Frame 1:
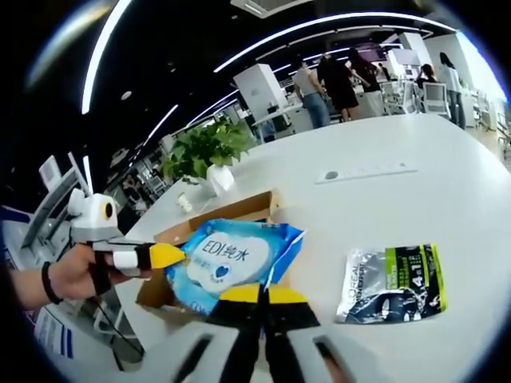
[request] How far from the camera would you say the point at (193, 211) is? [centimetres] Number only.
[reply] 70.9
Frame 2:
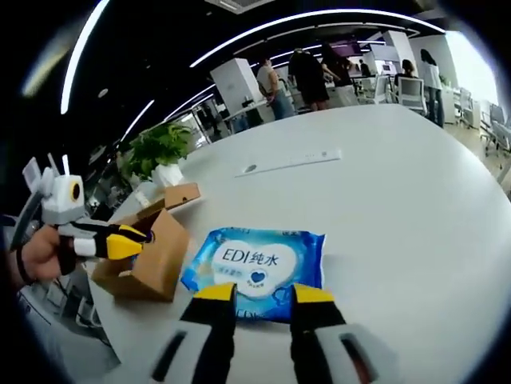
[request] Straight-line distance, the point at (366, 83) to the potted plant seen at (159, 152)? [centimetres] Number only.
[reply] 448.0
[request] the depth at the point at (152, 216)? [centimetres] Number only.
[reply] 30.4
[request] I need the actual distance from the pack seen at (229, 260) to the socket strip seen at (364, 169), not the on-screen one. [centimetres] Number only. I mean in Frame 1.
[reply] 41.8
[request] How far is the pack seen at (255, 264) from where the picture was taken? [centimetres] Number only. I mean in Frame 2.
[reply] 18.8
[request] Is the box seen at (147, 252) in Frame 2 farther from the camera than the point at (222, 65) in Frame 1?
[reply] no
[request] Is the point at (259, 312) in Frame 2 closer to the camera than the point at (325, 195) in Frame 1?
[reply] yes
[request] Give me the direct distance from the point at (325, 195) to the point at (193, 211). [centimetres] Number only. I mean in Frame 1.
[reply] 56.3
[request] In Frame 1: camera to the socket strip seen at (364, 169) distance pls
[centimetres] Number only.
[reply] 39.1
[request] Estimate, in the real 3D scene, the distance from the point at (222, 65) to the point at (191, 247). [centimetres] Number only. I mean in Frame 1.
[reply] 469.4
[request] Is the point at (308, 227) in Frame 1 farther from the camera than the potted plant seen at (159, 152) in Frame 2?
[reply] no
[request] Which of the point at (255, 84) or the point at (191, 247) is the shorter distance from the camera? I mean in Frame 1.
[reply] point at (191, 247)
